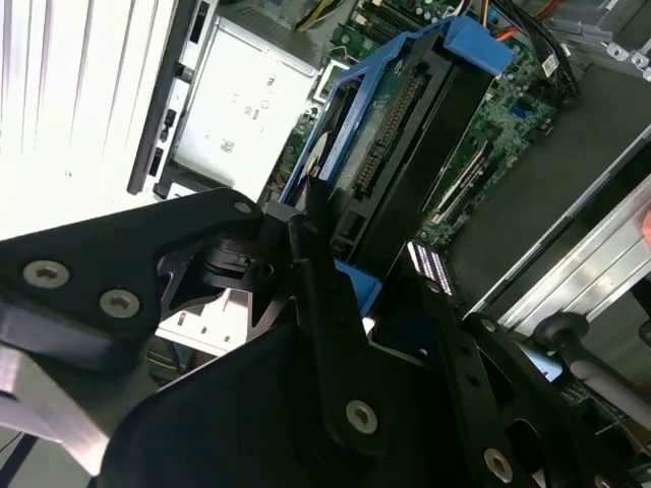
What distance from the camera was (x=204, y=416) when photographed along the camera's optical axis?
0.200 ft

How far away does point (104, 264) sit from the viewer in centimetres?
7.3

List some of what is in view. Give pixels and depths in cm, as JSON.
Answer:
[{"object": "motherboard", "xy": [509, 113], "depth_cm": 43.6}]

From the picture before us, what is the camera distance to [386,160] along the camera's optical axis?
0.397 feet

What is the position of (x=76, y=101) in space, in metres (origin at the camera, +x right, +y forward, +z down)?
(-0.288, 0.466, -0.165)

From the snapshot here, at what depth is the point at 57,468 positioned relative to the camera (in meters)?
1.464

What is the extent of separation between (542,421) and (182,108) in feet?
0.969

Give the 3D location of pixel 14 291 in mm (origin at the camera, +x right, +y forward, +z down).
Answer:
(-47, 61, 8)

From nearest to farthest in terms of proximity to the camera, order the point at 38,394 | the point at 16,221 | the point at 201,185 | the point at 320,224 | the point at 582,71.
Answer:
1. the point at 38,394
2. the point at 320,224
3. the point at 201,185
4. the point at 582,71
5. the point at 16,221

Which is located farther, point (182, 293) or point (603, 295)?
point (603, 295)

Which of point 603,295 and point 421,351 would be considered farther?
point 603,295

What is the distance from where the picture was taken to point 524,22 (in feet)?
1.126

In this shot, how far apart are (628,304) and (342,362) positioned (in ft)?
7.003

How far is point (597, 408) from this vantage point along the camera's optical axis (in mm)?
1892

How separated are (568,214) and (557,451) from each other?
0.987 ft

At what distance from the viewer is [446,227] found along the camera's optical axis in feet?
1.695

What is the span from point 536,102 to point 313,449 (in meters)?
0.466

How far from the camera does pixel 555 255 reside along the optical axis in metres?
0.349
